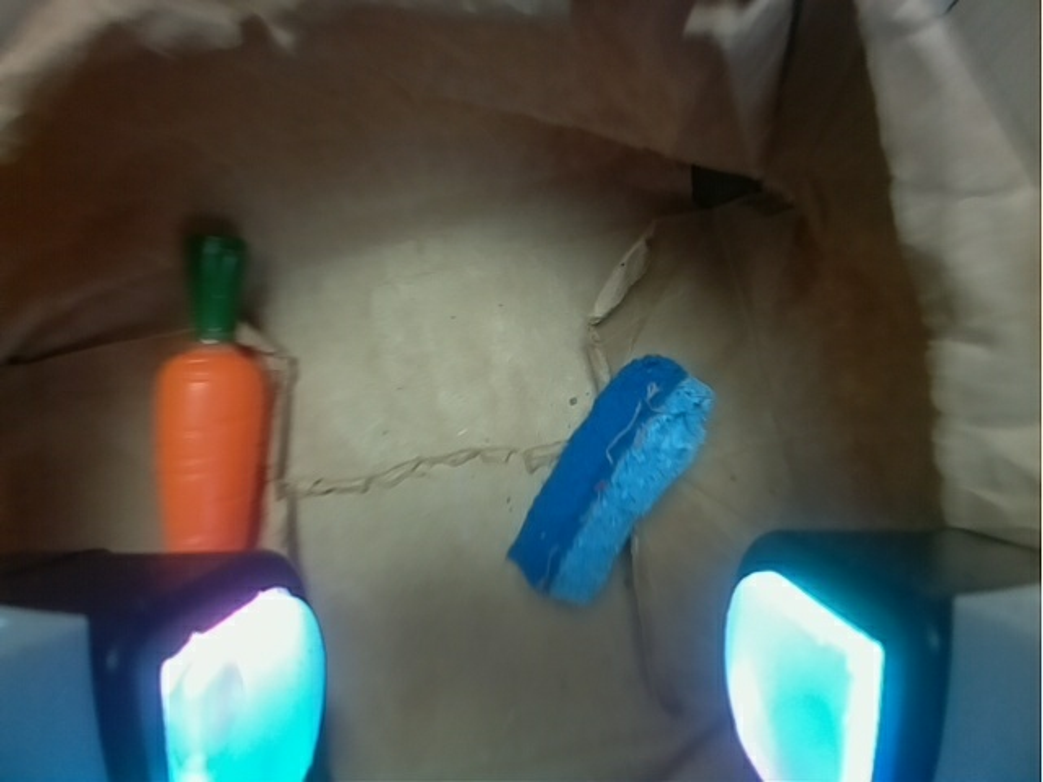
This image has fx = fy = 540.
Query: How wide must the gripper open to fit around the blue sponge?
Result: The breadth of the blue sponge is about 28 mm.
Query: From the camera, how far is the blue sponge?
Result: The z-distance from the camera to the blue sponge is 136 mm.
Query: What distance is there between the orange carrot located at (212, 437) and the blue sponge located at (611, 473)?
Result: The orange carrot and the blue sponge sit about 109 mm from each other.
Query: What's the distance to the orange carrot from the camera position?
Result: In camera coordinates, the orange carrot has a depth of 146 mm.
